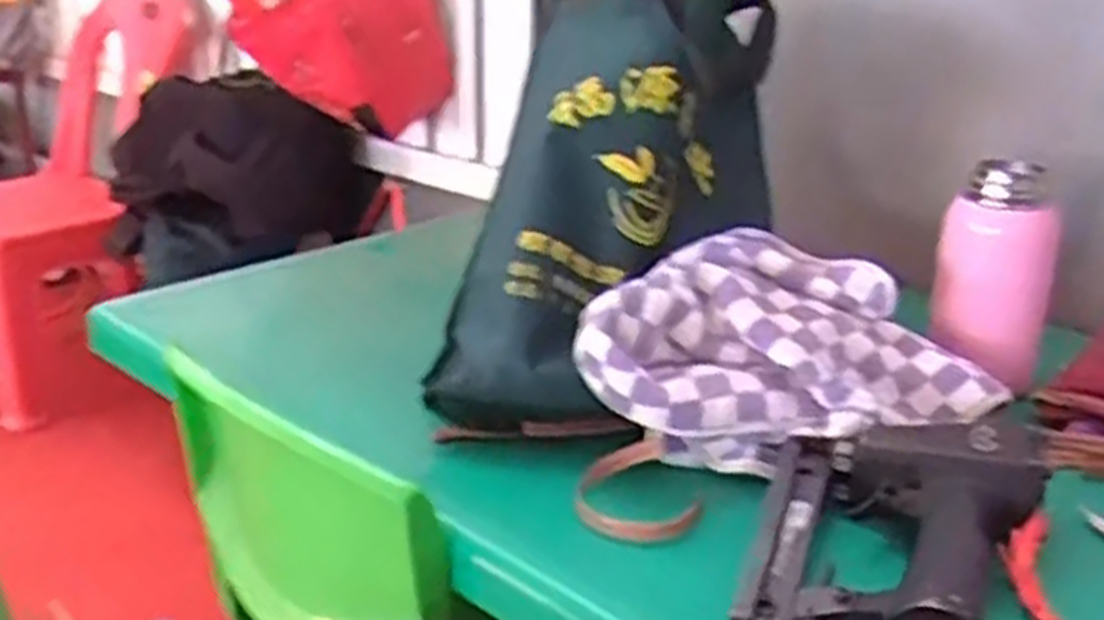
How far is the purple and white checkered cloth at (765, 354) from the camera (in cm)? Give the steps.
Endpoints: (573, 348), (1010, 398)
Physical span: about 28.2 cm
Apparent span = sqrt((1010 - 573)^2 + (398 - 348)^2) = 440 px
Focal length: about 1060 px
Depth = focal length * physical span / apparent span = 1060 * 28.2 / 440 = 67.9 cm
